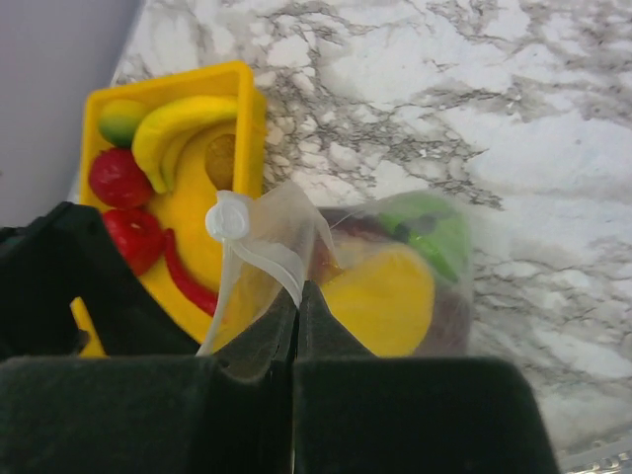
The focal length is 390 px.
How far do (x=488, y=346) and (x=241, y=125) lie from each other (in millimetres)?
316

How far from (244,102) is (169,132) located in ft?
0.341

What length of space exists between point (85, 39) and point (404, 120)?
0.486 m

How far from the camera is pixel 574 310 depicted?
0.323 metres

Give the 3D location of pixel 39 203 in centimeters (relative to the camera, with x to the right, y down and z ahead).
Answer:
(-43.7, -5.5, 59.9)

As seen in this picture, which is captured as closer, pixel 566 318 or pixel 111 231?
pixel 566 318

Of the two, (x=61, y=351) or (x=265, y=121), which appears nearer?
(x=61, y=351)

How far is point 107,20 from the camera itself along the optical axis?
56.7 centimetres

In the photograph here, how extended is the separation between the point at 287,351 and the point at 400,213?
0.310 m

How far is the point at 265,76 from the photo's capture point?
0.459 m

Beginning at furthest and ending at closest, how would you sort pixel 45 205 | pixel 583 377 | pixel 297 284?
pixel 45 205 → pixel 583 377 → pixel 297 284

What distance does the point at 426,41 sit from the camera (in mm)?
386

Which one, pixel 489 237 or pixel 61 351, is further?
pixel 489 237

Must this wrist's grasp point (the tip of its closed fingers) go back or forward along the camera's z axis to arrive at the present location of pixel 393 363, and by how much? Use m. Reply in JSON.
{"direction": "back", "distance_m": 0.116}

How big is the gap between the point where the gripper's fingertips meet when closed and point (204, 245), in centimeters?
35.2

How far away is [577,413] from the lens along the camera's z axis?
0.317m

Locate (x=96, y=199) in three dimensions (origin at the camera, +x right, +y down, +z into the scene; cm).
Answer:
(-28.0, -4.9, 48.5)

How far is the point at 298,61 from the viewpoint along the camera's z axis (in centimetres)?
44.3

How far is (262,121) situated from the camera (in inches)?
17.31

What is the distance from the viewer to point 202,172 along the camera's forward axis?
0.484 m

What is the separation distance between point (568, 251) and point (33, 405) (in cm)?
37.8

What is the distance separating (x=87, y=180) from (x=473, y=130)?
443 millimetres

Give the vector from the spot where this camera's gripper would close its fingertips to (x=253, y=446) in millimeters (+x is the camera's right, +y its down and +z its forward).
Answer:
(-3, 10, -95)

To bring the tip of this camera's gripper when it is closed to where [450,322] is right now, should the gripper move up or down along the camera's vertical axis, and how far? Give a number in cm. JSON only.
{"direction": "down", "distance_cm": 5.5}

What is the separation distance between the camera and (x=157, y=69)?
1.740 ft

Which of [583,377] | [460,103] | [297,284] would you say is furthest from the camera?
[460,103]

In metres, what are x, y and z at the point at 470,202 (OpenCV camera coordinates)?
(0.142, -0.034, 0.361)
